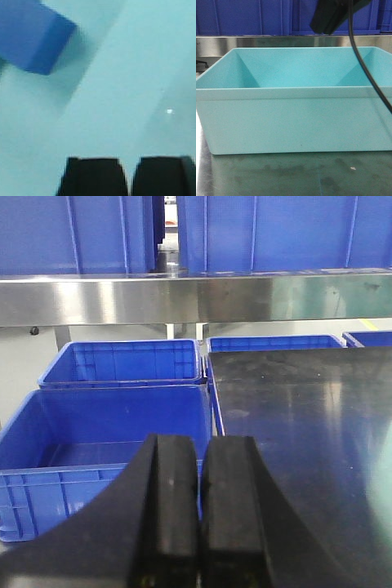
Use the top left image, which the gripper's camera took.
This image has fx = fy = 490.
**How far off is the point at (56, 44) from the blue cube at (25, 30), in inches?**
1.0in

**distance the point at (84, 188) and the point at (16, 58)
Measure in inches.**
7.2in

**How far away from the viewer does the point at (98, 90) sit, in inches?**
11.6in

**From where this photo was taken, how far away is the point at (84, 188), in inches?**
3.9in

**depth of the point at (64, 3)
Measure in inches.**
12.0in

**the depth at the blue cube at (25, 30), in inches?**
10.7in

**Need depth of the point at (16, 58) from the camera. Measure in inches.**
10.7in

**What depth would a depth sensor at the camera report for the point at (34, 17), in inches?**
10.7in

